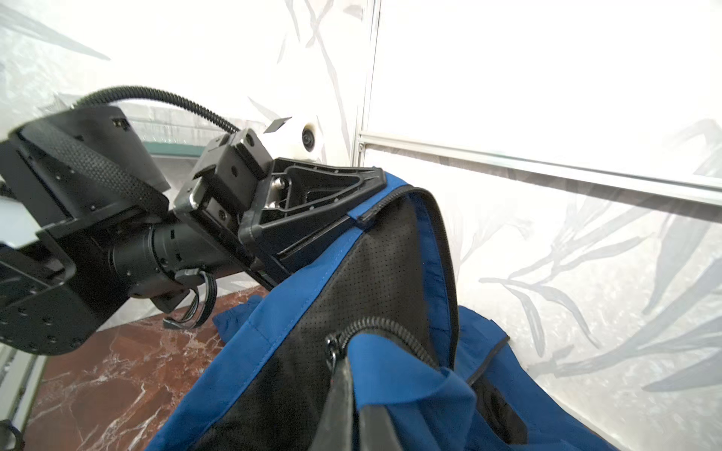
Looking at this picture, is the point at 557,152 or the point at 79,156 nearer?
the point at 79,156

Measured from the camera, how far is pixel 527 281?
51.2cm

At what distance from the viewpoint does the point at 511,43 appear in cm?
47.9

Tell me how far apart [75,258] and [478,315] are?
62.1 centimetres

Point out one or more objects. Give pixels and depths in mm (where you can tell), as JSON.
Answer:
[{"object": "zipper tape", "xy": [441, 242], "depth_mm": 171}, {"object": "slider", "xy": [331, 347]}]

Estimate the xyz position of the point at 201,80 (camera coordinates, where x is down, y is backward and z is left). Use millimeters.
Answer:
(-292, -537, 319)

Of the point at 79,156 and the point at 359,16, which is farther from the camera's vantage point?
the point at 359,16

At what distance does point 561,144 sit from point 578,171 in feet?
0.214

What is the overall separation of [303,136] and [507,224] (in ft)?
1.576

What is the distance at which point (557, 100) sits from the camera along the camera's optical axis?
43.8cm

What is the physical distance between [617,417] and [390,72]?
0.827 m

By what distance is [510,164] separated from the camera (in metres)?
0.474

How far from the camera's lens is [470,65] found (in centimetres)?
54.0

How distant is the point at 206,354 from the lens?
481mm

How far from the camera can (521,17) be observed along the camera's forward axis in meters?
0.462

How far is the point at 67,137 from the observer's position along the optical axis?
0.135m

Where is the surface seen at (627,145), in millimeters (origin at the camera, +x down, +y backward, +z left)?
(-116, -382, -417)

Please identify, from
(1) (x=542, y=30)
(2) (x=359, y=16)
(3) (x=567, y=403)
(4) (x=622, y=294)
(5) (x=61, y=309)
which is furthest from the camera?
(2) (x=359, y=16)
